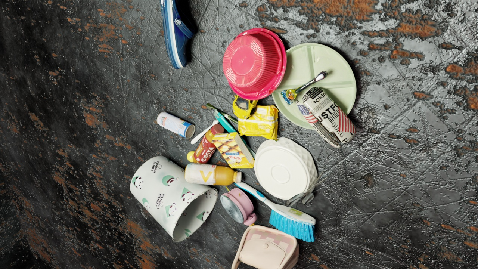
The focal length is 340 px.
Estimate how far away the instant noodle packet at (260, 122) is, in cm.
100.9
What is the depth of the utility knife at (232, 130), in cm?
109.6
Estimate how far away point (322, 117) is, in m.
0.832
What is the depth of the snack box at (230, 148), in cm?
108.8
